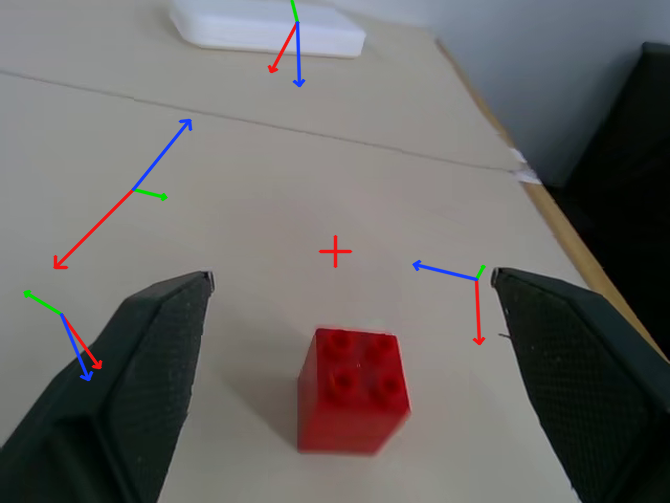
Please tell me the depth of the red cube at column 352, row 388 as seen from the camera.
0.125m
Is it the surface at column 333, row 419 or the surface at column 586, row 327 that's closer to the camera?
the surface at column 586, row 327
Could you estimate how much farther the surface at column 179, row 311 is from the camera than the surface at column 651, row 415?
0.025m
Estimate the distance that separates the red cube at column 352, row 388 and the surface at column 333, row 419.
0.012m
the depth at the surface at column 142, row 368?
0.065m
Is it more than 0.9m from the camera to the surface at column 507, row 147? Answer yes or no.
no
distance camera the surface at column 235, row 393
0.148m
